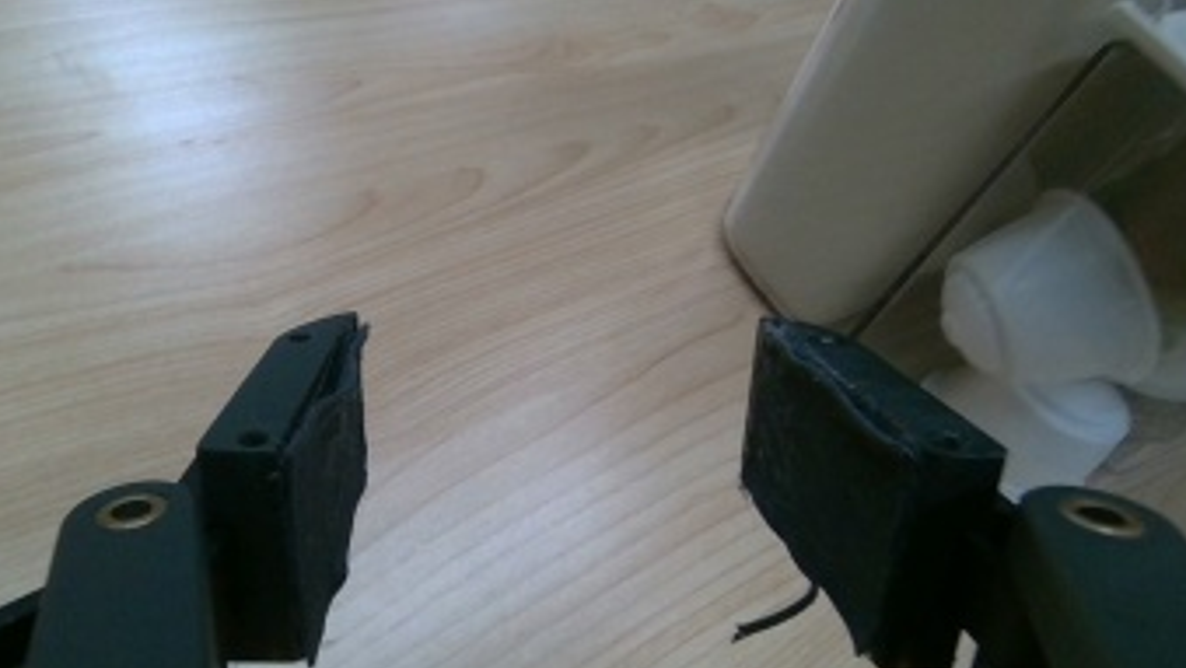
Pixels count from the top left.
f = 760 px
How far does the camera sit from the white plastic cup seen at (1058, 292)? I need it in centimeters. 18.5 cm
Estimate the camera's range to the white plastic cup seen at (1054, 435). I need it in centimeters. 20.7 cm
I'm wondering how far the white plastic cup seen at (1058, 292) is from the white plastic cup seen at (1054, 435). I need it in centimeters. 4.6 cm
